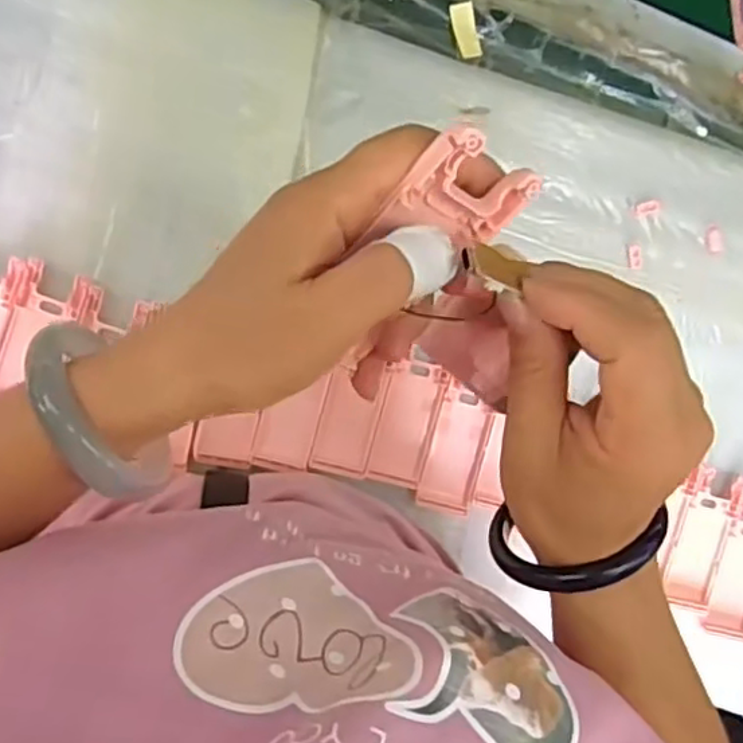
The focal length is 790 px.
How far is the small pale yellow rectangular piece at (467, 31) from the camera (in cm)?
51.4
